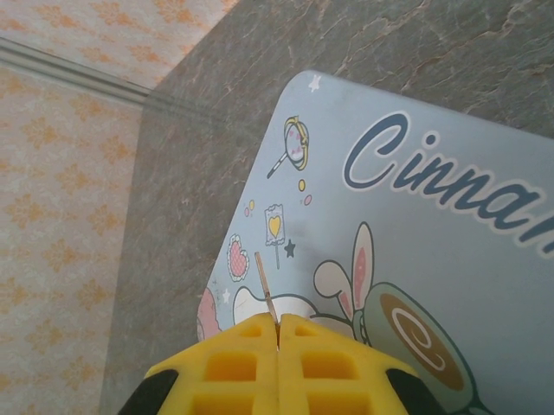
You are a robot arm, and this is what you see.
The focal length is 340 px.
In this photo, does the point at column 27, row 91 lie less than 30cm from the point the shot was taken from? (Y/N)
N.
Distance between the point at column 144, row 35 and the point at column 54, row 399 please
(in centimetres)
63.4cm.
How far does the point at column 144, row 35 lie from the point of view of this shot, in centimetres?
50.5cm.
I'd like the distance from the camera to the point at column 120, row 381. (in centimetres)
50.9cm.
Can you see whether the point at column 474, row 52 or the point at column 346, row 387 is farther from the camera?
The point at column 474, row 52.
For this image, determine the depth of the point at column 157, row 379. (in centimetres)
6.2cm.
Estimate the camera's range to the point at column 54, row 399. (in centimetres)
59.1cm.
